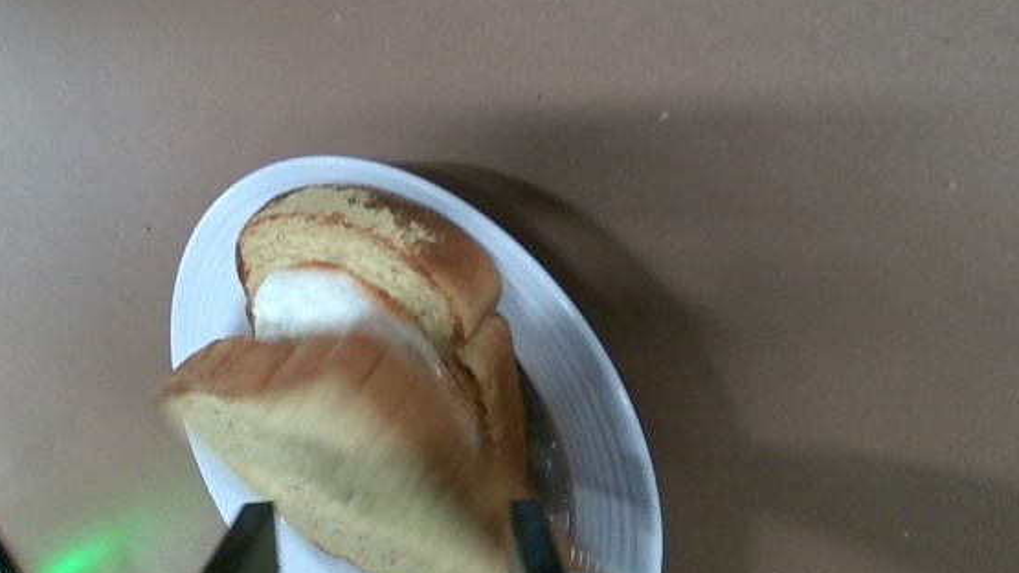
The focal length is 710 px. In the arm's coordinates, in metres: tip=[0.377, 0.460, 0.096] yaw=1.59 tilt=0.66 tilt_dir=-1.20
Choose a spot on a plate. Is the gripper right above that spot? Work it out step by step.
Plate: pixel (592, 419)
Going straight down, the gripper lands at: (524, 417)
Gap right in the image ≈ 0.020 m
Gap up in the image ≈ 0.004 m
Image right, in the arm's axes = (cos(yaw), sin(yaw)) = (cos(1.59), sin(1.59)) = (-0.019, 1.000)
Image up, in the arm's axes = (-sin(yaw), cos(yaw)) = (-1.000, -0.019)
Move = gap right × image right + gap up × image up = 0.020 × (-0.019, 1.000) + 0.004 × (-1.000, -0.019) = (-0.004, 0.020) m
New position = tip + move = (0.377, 0.460) + (-0.004, 0.020) = (0.373, 0.480) m
Distance to move = √((-0.004)² + 0.020²) = 0.02040 m
Lined up (within 0.02 m)? 0.02040 ≥ 0.02, so no
